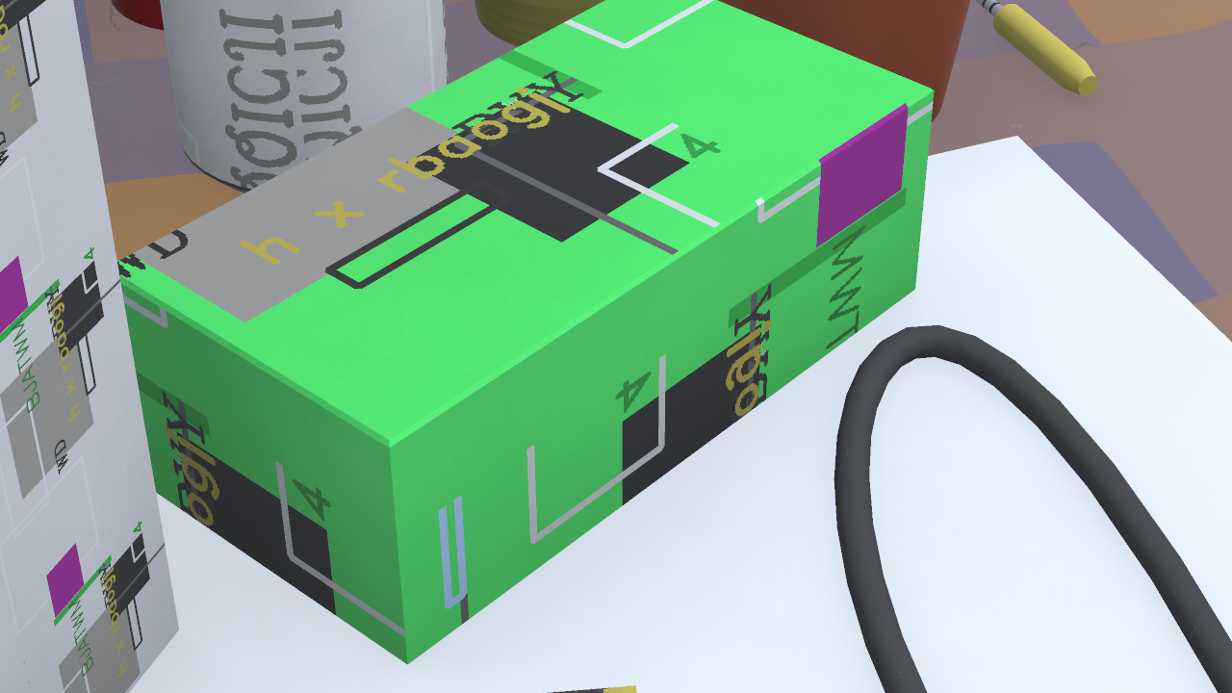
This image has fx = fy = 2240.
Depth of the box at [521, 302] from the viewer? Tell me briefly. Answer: About 40.3 cm.
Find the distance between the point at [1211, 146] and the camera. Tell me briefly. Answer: I'd estimate 54.8 cm.
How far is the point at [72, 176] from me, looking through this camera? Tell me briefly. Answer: Depth: 34.2 cm.
